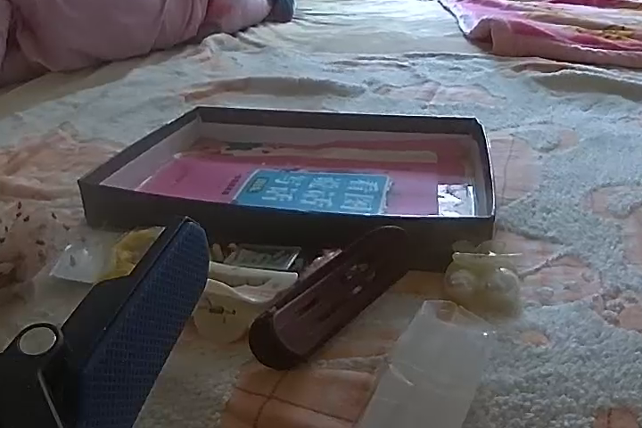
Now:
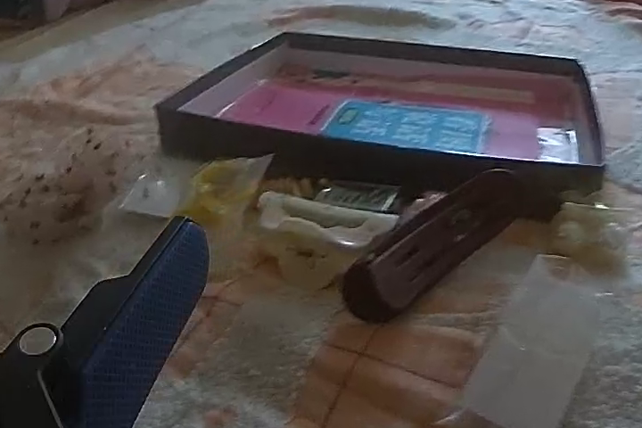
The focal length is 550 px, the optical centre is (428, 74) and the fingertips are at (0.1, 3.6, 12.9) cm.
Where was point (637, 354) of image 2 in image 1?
[526, 385]
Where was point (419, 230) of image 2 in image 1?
[317, 285]
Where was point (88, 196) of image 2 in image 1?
[20, 265]
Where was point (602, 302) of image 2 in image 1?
[489, 340]
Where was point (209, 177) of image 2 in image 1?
[128, 245]
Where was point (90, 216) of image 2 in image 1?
[22, 283]
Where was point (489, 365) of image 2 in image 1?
[380, 400]
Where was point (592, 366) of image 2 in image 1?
[481, 398]
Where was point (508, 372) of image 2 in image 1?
[398, 406]
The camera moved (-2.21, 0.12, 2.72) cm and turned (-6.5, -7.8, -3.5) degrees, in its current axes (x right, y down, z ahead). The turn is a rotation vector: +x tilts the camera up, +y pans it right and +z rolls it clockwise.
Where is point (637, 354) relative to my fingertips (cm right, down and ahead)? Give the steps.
Match in image 1: (526, 385)
Lens distortion: too large to triangulate
Depth by eye ≈ 20.1 cm
Right of the camera ≈ 9.0 cm
Down from the camera ≈ 12.0 cm
Offset = (right, down, depth) − fingertips = (9.0, 12.0, 20.1) − (0.1, 3.6, 12.9) = (8.9, 8.4, 7.2) cm
Would the fingertips close on that exact spot? no
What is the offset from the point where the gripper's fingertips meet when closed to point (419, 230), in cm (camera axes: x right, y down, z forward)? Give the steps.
Match in image 1: (317, 285)
Lens distortion: too large to triangulate
Depth by eye ≈ 25.1 cm
Right of the camera ≈ -0.4 cm
Down from the camera ≈ 7.3 cm
Offset = (right, down, depth) − fingertips = (-0.4, 7.3, 25.1) − (0.1, 3.6, 12.9) = (-0.5, 3.7, 12.2) cm
Would the fingertips close on that exact spot? no
